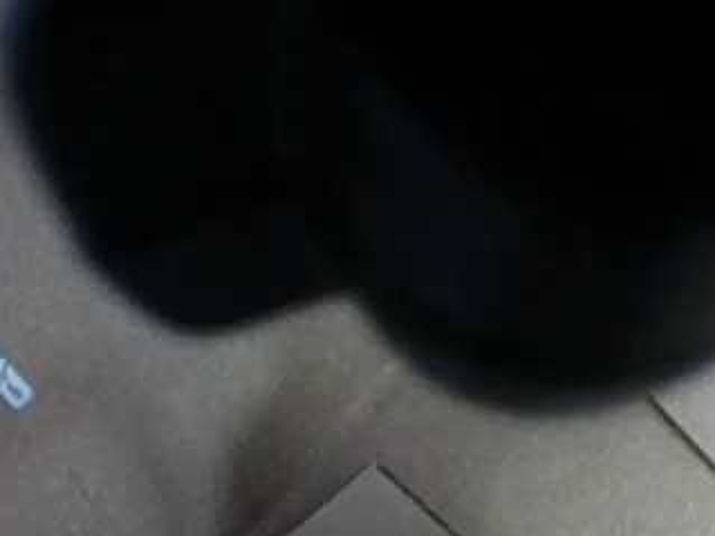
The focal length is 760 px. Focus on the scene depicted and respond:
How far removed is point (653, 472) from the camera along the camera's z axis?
0.373 ft

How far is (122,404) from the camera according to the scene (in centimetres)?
10.5

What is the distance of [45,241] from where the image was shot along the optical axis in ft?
0.355

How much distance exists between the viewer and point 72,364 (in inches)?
4.15

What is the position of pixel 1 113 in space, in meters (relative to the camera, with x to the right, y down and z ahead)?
(-0.057, -0.025, 0.111)

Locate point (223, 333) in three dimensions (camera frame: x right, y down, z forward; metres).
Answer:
(-0.019, 0.009, 0.109)

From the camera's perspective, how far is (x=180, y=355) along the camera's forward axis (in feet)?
0.354

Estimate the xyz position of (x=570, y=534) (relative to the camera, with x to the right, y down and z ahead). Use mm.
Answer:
(33, 41, 110)

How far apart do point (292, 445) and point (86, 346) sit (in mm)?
33

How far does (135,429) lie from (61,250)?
2.9cm

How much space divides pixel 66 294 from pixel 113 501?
0.031 metres

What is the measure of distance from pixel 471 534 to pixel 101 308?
6.4 cm

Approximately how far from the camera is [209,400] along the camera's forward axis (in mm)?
107

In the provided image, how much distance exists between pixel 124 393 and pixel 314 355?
0.093 feet

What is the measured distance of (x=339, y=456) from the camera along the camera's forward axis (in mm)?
108

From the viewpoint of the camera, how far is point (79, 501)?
10.2 centimetres

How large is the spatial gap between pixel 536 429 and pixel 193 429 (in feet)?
0.168

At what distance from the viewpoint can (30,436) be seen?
10.2cm
